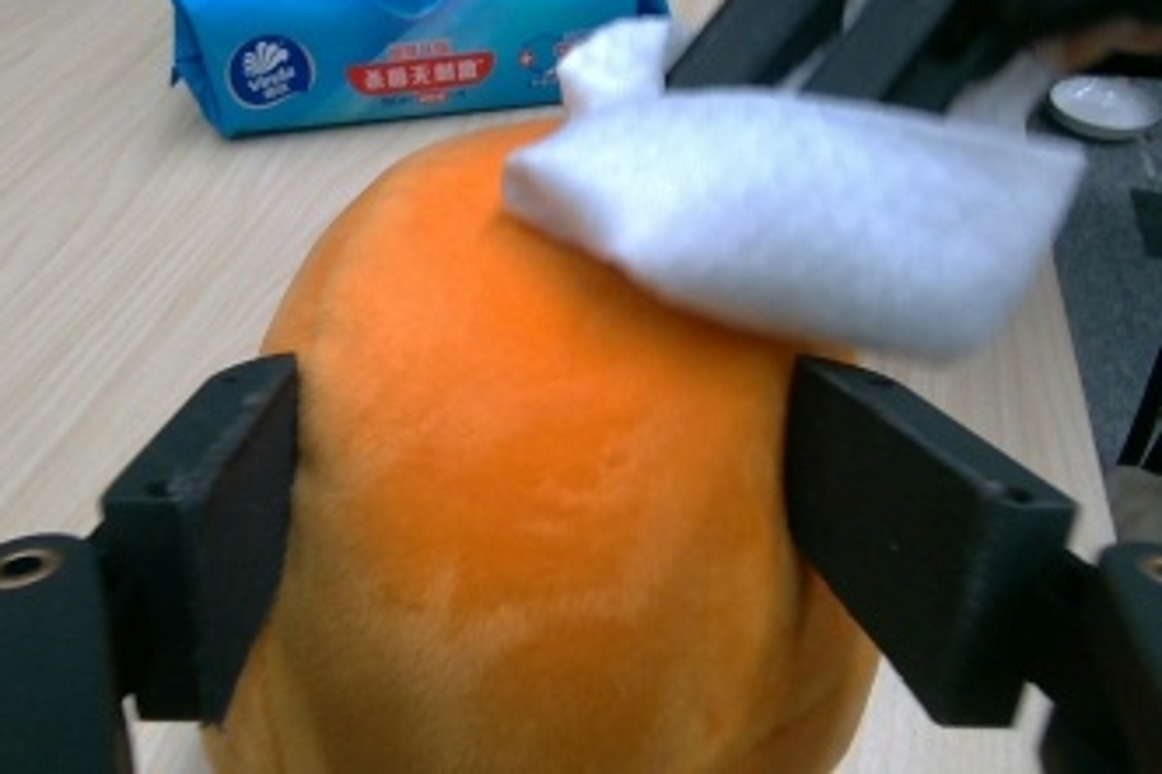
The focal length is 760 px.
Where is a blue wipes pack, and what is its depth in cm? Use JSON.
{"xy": [344, 29], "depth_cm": 29.9}
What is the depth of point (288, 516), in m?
0.085
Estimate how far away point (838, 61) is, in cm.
9.2
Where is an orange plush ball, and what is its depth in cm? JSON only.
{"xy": [554, 611], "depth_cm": 7.6}
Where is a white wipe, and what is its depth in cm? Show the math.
Pixel: (838, 222)
Edges: (514, 156), (1060, 219)
Span in the image = √((1060 - 514)² + (219 - 156)²) = 550 px
Real span ≈ 5.7 cm
Distance = focal length × real span / span in the image = 760 × 5.7 / 550 = 7.9 cm
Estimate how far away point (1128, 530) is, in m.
0.298
